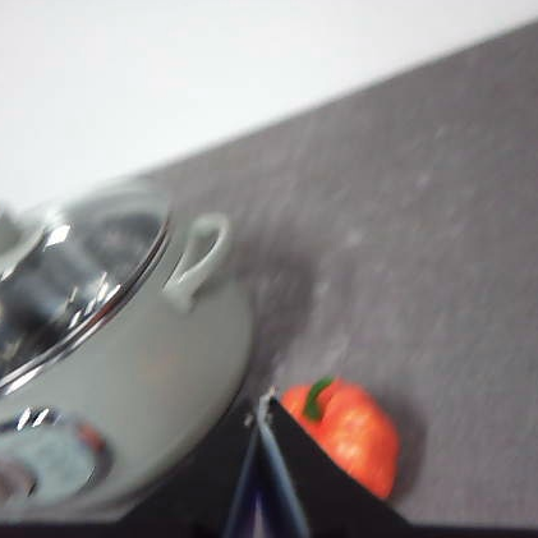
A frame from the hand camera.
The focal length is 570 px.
Is the knob seen at x=3, y=478 positioned to the left or right of the gripper in this frame?
left

Estimate how far the orange pumpkin sits to the left or right of the gripper tips. (Unit: centimetres) Just the number. Count left as positive.
-4.5

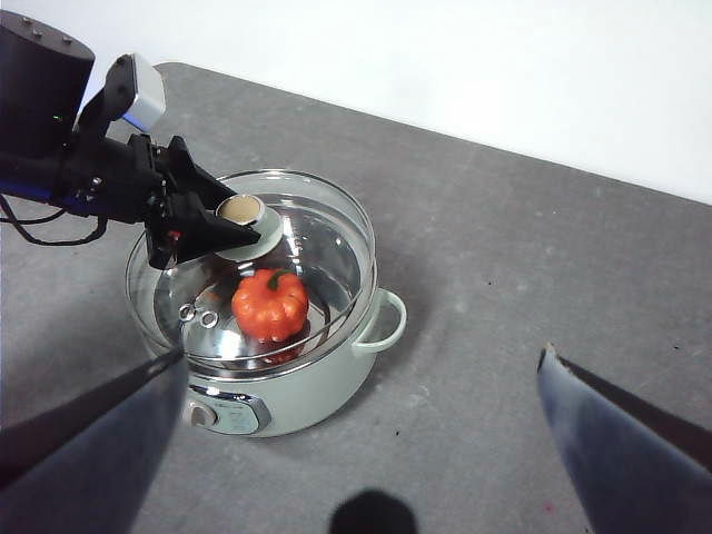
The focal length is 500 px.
Is the lid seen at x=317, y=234 positioned to the left or right of the gripper in this frame?
left

Estimate how far the pot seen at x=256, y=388 sits to the left or right of the gripper tips. (Unit: centimetres) Just the number. Use signs: + is left.
9.3

